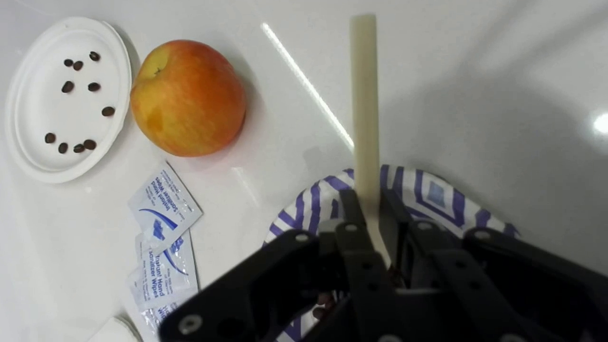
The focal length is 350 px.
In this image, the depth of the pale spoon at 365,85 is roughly 147 mm.
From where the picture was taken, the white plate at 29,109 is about 348 mm away.
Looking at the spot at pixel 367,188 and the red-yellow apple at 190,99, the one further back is the red-yellow apple at 190,99.
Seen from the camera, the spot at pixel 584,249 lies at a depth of 182 mm.
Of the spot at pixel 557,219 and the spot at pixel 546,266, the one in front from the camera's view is the spot at pixel 546,266.
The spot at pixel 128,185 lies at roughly 296 mm from the camera.
